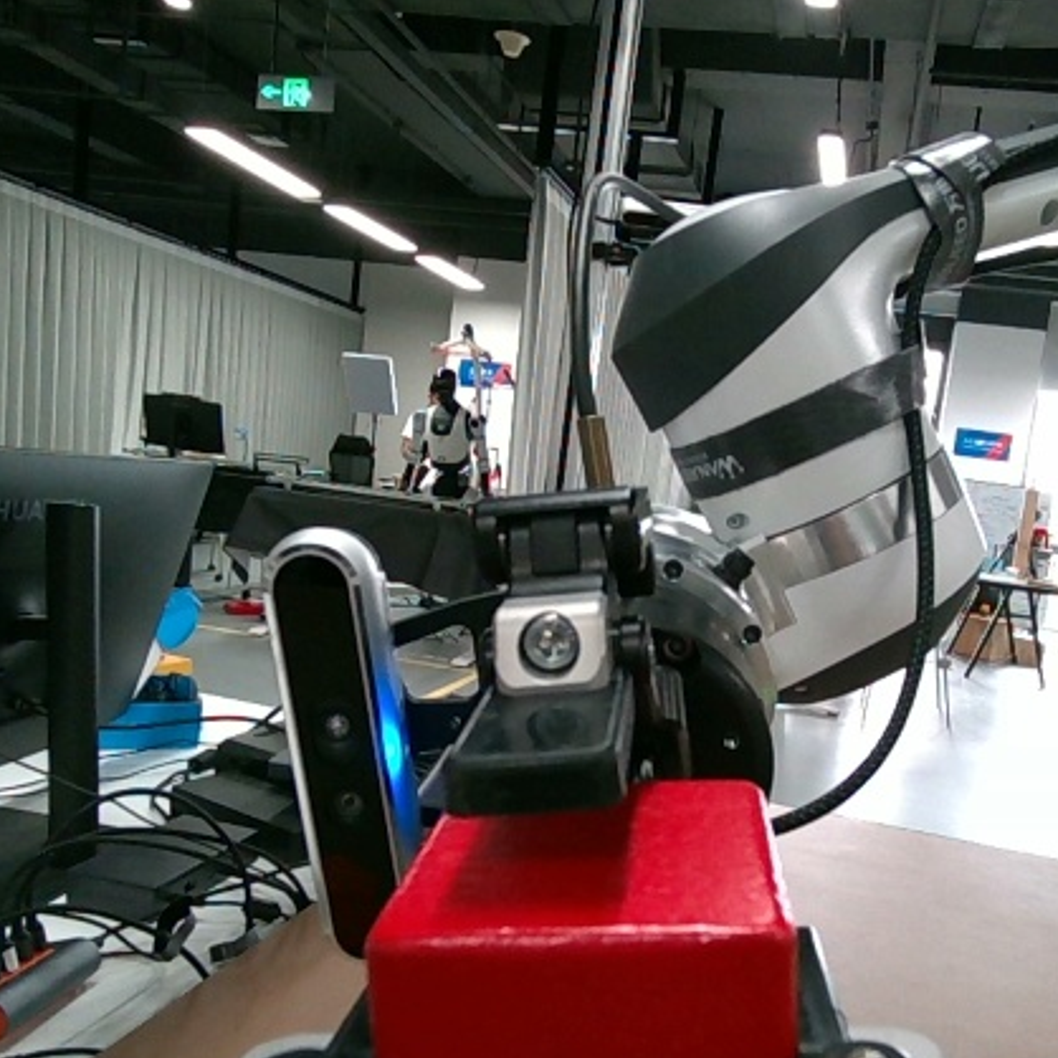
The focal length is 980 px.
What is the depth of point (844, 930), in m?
1.016
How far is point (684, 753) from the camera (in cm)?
24.4
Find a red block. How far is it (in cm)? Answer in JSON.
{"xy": [588, 970], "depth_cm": 10.5}
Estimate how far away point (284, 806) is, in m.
1.048
